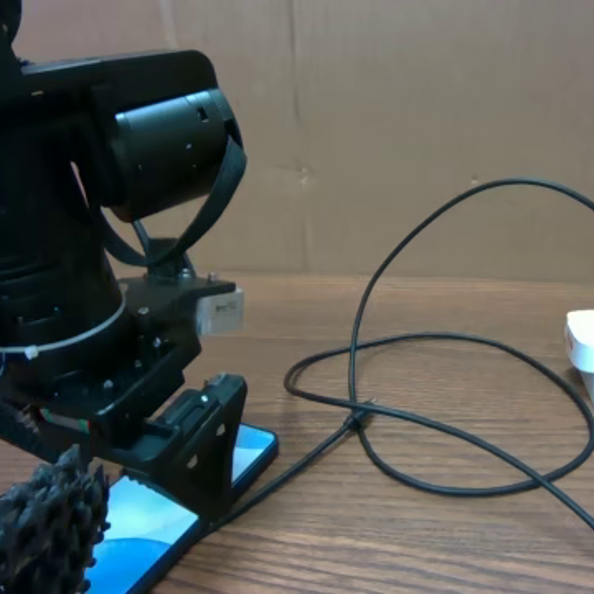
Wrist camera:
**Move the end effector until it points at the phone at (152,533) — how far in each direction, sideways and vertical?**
left by 0.126 metres, down by 0.174 metres

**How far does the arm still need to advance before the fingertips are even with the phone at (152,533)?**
0.142 metres

